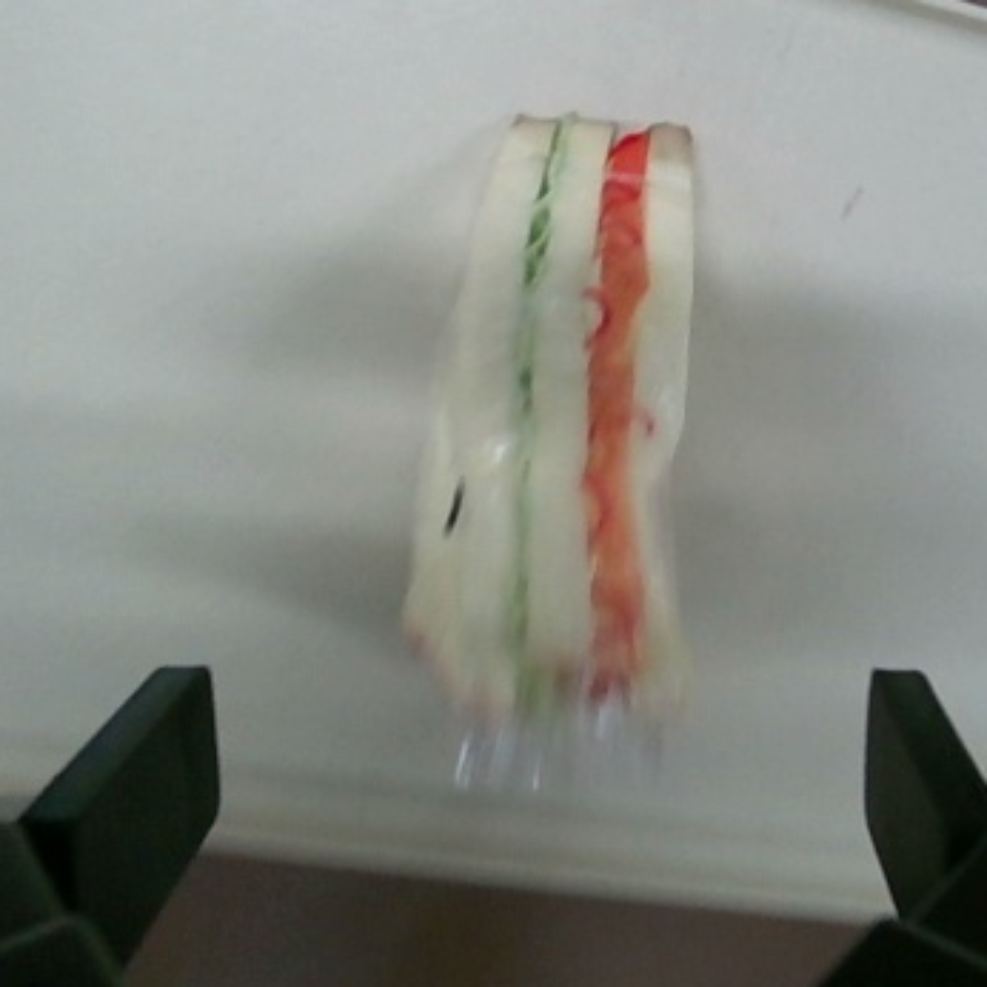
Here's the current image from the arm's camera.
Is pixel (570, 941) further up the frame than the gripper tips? no
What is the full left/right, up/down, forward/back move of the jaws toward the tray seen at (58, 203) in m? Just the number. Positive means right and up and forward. [-0.127, 0.065, 0.117]
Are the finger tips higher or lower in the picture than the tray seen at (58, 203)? lower
